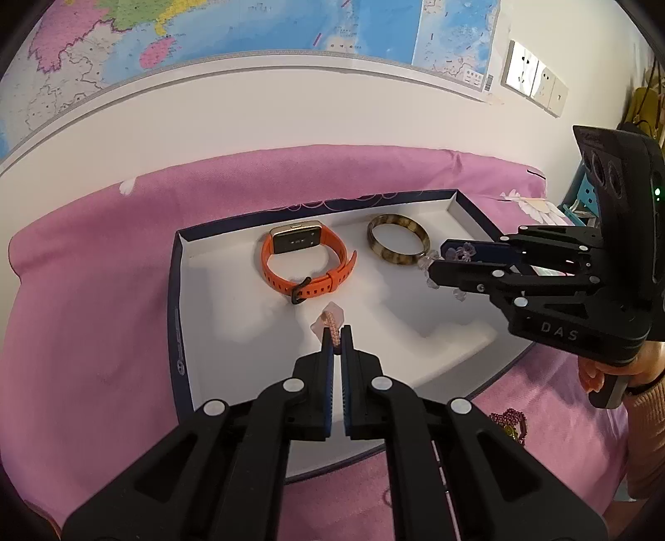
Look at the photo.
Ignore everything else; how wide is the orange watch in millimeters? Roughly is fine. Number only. 68
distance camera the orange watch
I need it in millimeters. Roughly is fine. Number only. 205
